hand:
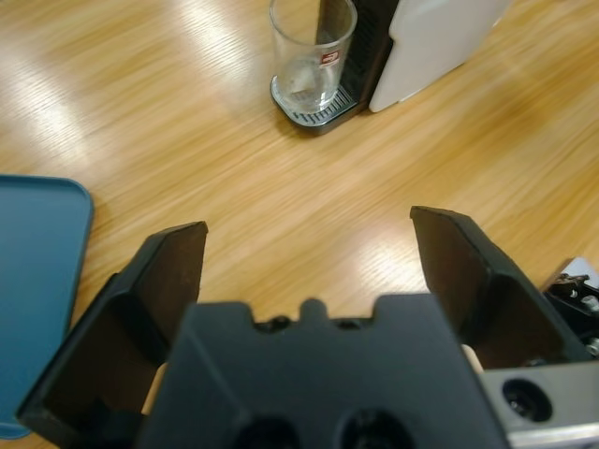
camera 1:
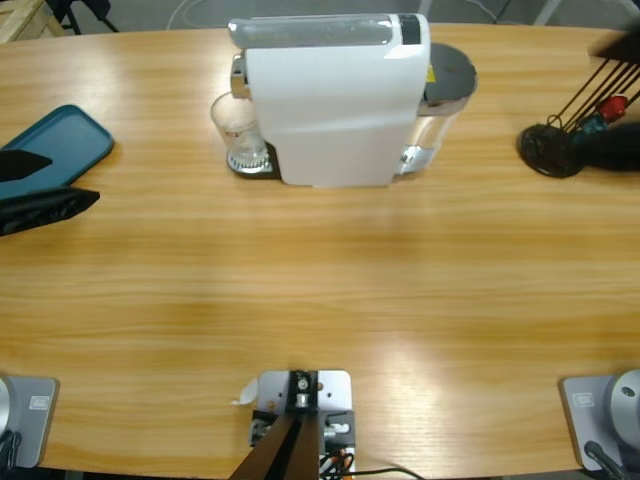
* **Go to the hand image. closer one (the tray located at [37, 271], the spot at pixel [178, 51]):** tray located at [37, 271]
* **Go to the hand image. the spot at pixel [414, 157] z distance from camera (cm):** 33.0
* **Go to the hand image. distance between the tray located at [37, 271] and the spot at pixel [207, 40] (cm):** 31.9
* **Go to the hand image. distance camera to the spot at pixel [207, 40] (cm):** 34.2
